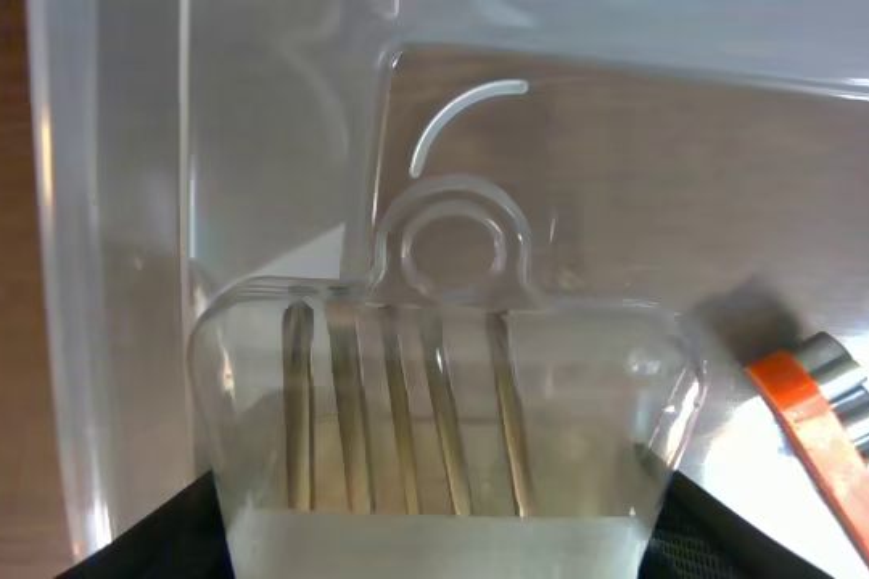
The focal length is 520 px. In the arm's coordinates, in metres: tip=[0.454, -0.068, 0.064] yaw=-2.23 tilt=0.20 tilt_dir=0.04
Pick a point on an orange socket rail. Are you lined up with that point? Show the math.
Orange socket rail: pixel (790, 393)
Spot straight below the gripper: (471, 335)
Error right in the picture ≈ 0.092 m
Error up in the picture ≈ -0.009 m
Picture right, in the arm's axes = (cos(yaw), sin(yaw)) = (cos(-2.23), sin(-2.23)) = (-0.612, -0.790)
Picture up, in the arm's axes = (-sin(yaw), cos(yaw)) = (0.790, -0.612)
Move = error right × picture right + error up × picture up = 0.092 × (-0.612, -0.790) + (-0.009) × (0.790, -0.612) = (-0.063, -0.067) m
Target = tip + move = (0.454, -0.068) + (-0.063, -0.067) = (0.391, -0.135) m
Length of the move = √((-0.063)² + (-0.067)²) = 0.092 m
Lined up (within 0.02 m)? 0.092 ≥ 0.02, so no
